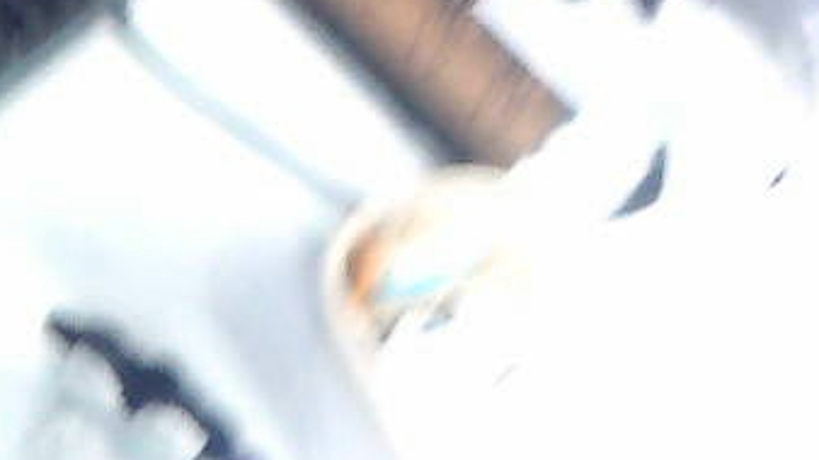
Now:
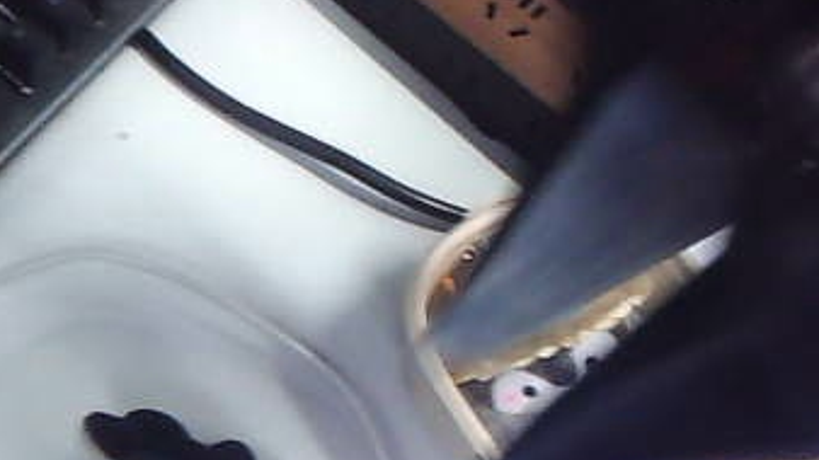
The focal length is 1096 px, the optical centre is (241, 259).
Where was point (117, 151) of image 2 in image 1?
[88, 105]
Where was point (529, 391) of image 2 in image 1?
[422, 326]
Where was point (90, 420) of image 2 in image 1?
[51, 314]
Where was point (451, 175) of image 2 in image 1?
[372, 157]
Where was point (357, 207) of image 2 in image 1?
[283, 179]
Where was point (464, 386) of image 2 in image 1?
[369, 325]
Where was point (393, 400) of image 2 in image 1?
[309, 337]
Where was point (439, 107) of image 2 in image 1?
[373, 100]
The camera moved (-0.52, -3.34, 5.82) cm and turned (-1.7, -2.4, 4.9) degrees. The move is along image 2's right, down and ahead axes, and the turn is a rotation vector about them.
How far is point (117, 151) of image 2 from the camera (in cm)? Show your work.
In image 1: (88, 105)
Lens distortion: small
Corrected for the turn = (88, 105) rotated by (1.7, 2.4, -4.9) degrees = (120, 84)
Disparity in y = 84 − 151 = -67 px
Pixels from centre = 84 − 259 = -175 px
Depth = (focal length × move down − pixels from centre × move ahead) / disparity = (1096 × (-3.34) − (-175) × 5.82) / (-67) = (-3660.64 − (-1018.5)) / (-67) = -2642.14 / (-67) = 39.4 cm
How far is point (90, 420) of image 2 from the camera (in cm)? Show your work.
In image 1: (51, 314)
Lens distortion: small
Corrected for the turn = (51, 314) rotated by (1.7, 2.4, -4.9) degrees = (102, 295)
Disparity in y = 295 − 420 = -125 px
Pixels from centre = 295 − 259 = 36 px
Depth = (focal length × move down − pixels from centre × move ahead) / disparity = (1096 × (-3.34) − 36 × 5.82) / (-125) = (-3660.64 − 209.52) / (-125) = -3870.16 / (-125) = 31.0 cm
